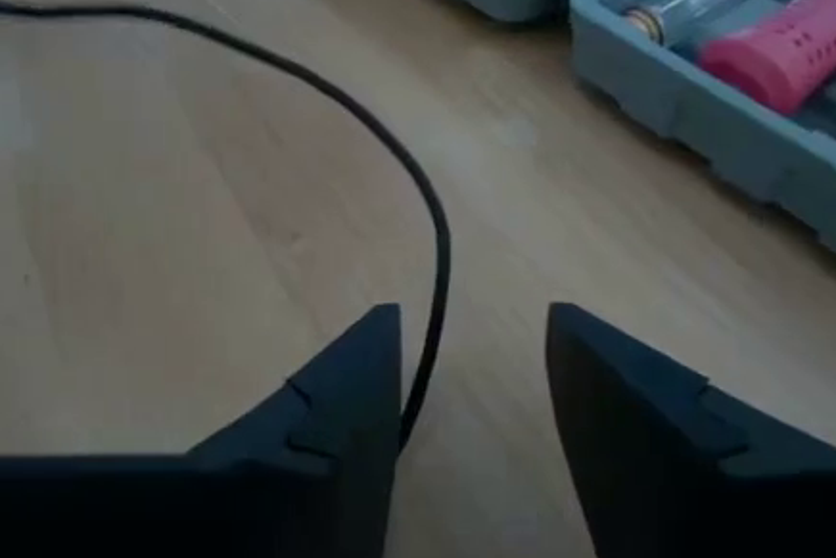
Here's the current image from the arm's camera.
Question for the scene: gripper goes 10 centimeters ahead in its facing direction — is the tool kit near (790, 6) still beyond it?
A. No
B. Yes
A
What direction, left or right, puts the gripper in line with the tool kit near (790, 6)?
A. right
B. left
A
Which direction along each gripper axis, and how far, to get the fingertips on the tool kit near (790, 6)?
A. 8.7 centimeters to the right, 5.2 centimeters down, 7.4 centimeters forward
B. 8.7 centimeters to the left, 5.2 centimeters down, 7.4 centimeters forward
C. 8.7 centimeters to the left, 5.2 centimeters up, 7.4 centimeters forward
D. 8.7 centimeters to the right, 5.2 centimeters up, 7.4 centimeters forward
D
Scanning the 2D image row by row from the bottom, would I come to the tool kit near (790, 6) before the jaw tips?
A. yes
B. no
B
